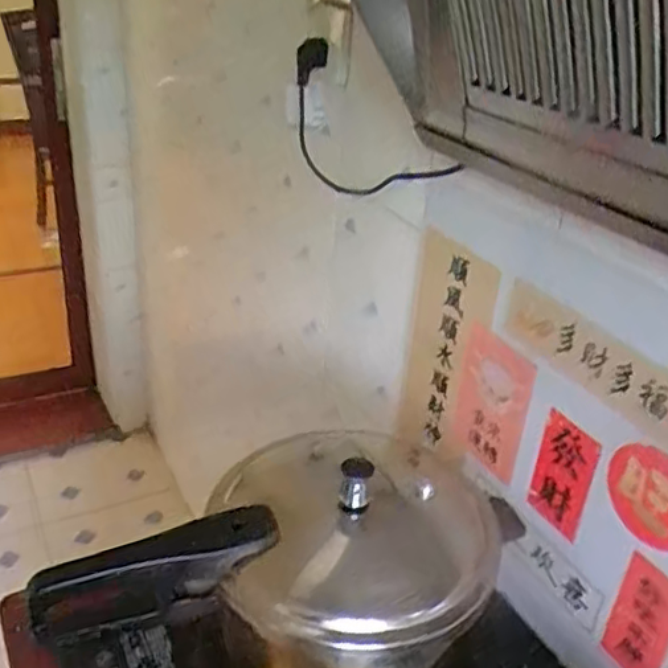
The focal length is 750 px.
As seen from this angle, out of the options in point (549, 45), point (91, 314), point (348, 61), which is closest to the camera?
point (549, 45)

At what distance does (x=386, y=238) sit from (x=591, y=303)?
45.8 centimetres

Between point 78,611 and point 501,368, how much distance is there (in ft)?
1.504

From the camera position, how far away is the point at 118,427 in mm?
2336

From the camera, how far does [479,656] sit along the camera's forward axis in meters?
0.754

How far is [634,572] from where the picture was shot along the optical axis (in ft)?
2.157

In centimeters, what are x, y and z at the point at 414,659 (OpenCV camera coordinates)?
(6.0, 24.1, 55.6)

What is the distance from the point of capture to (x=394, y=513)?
0.738 m

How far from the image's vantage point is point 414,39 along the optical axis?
69.4cm

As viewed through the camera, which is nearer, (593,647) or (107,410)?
(593,647)

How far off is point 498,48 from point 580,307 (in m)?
0.229

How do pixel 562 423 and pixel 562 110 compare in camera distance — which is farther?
pixel 562 423

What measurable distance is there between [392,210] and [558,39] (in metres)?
0.490

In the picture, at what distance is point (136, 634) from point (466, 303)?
0.468 meters

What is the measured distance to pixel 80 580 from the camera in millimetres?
544

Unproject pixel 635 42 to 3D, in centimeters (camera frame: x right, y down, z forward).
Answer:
(18.7, -18.0, 46.6)

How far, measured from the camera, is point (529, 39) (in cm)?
55.3

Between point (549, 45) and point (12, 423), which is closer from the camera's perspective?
point (549, 45)

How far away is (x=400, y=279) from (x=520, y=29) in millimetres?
616

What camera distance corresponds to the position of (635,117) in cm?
48.7

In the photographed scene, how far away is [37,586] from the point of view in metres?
0.538

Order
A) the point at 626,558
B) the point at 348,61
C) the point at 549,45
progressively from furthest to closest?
the point at 348,61 → the point at 626,558 → the point at 549,45

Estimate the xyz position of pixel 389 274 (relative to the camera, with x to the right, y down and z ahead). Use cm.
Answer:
(8.5, -9.1, 114.7)
